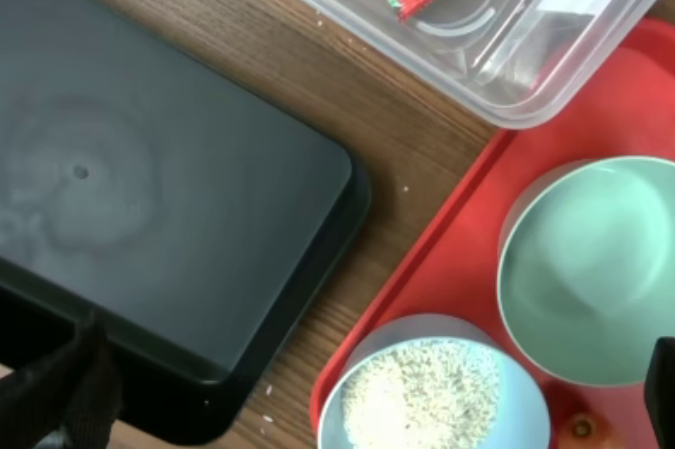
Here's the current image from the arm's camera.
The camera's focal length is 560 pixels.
If this photo were printed on thin paper and viewed from the front, which side would the bowl seen at (622,238) be on, left or right?
(A) left
(B) right
Answer: (B)
Would the bowl seen at (622,238) have to move rightward in the picture to reach its centre?
(A) yes
(B) no
Answer: (B)
